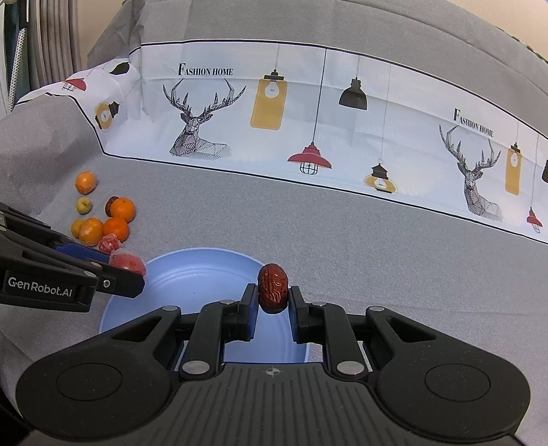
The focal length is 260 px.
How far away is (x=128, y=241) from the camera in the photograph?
12.31 inches

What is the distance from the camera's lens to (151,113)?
533 mm

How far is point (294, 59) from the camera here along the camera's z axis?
46.3 centimetres

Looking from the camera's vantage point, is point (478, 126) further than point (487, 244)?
Yes

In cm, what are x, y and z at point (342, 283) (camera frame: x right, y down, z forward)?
(8.1, 7.1, 29.8)

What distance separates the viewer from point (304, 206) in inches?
15.57

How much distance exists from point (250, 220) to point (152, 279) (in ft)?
0.518

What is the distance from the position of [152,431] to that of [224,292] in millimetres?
242

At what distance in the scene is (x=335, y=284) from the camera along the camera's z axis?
0.972 ft

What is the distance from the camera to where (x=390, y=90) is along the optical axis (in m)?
0.451

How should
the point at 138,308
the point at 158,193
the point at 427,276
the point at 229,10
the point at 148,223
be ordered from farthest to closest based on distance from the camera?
the point at 229,10, the point at 158,193, the point at 148,223, the point at 427,276, the point at 138,308

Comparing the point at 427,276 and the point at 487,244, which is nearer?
the point at 427,276

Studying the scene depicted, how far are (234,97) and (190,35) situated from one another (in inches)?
7.67

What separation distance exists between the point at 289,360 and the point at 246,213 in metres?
0.216

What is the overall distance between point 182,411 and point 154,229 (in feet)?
1.085

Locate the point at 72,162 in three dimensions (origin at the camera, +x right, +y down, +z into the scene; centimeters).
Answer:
(-37.8, -11.6, 37.7)

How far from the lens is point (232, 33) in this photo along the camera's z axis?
1.486 ft

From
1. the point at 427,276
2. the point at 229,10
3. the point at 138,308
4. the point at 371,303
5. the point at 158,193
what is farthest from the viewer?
the point at 229,10

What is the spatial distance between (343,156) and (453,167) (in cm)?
25.7

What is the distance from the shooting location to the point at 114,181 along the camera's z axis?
1.323 ft

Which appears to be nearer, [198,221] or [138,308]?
[138,308]

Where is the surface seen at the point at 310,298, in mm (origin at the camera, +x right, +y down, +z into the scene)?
(41, 83, 280)

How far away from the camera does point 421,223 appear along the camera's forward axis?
15.40 inches
